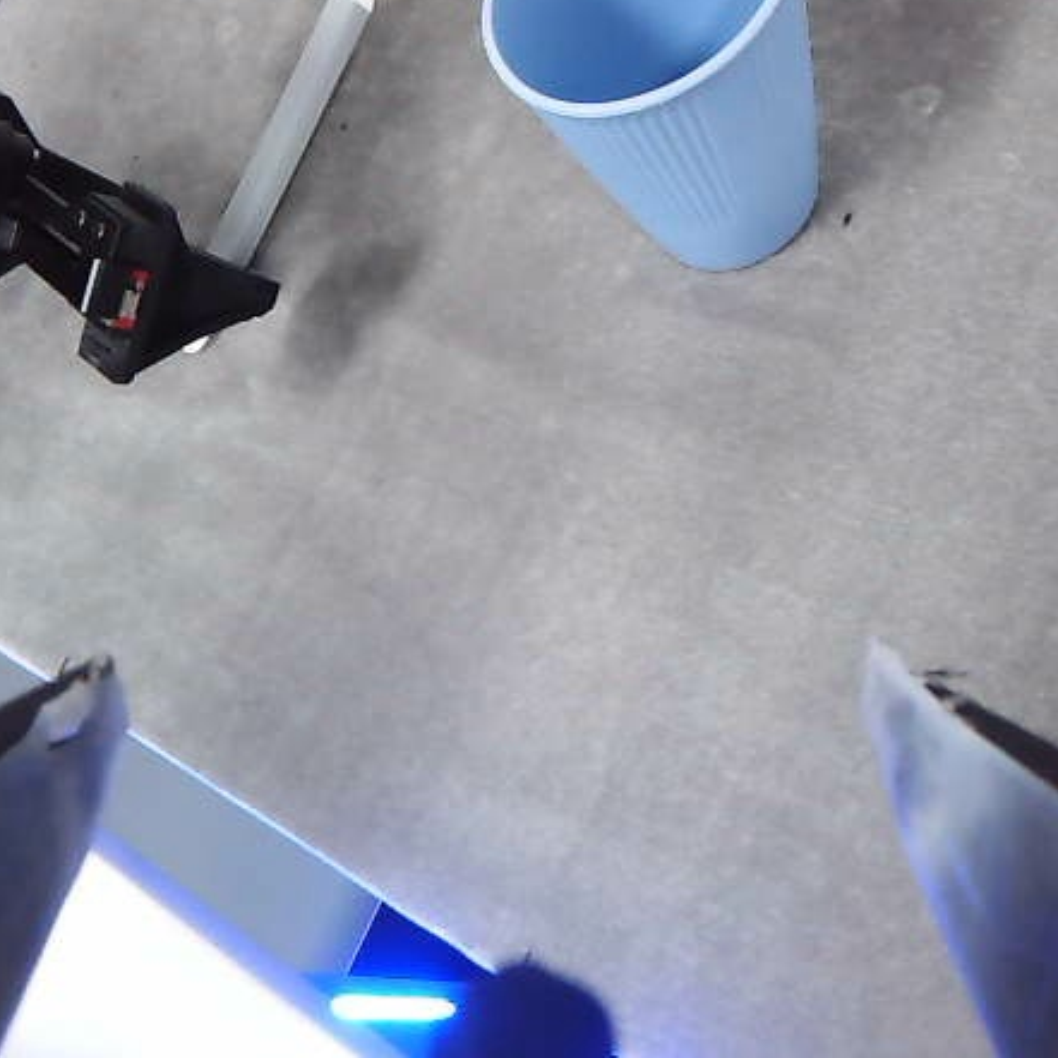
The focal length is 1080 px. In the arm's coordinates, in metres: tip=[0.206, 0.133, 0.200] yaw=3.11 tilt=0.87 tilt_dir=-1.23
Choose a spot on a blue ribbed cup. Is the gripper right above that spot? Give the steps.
Blue ribbed cup: at (644, 27)
Going straight down, the gripper lands at: (772, 843)
Gap right in the image ≈ -0.006 m
Gap up in the image ≈ 0.227 m
Image right, in the arm's axes = (cos(yaw), sin(yaw)) = (cos(3.11), sin(3.11)) = (-1.000, 0.032)
Image up, in the arm's axes = (-sin(yaw), cos(yaw)) = (-0.032, -1.000)
Move = gap right × image right + gap up × image up = -0.006 × (-1.000, 0.032) + 0.227 × (-0.032, -1.000) = (-0.001, -0.227) m
Target = tip + move = (0.206, 0.133) + (-0.001, -0.227) = (0.205, -0.094) m
Distance to move = √((-0.001)² + (-0.227)²) = 0.227 m
Lined up (within 0.02 m)? 0.227 ≥ 0.02, so no
